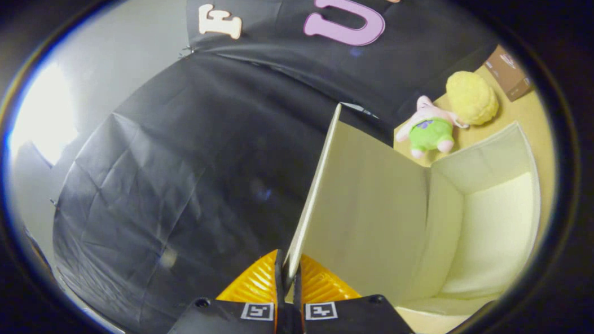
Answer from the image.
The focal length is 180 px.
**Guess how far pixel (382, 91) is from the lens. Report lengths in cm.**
71.8

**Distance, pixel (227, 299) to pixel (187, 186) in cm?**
56.2

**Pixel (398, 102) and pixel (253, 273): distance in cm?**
91.4

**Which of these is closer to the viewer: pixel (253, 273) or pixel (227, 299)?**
pixel (227, 299)

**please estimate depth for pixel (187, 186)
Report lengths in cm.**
52.6

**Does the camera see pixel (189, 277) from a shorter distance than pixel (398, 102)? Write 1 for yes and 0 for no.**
1

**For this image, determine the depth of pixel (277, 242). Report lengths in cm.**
52.1

